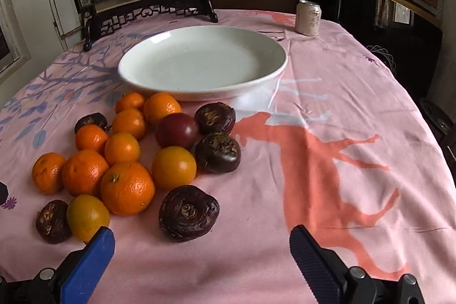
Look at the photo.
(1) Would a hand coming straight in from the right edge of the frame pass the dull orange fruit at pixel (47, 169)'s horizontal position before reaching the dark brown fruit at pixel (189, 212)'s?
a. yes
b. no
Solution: b.
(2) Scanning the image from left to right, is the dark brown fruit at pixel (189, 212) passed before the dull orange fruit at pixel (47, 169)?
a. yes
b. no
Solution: b.
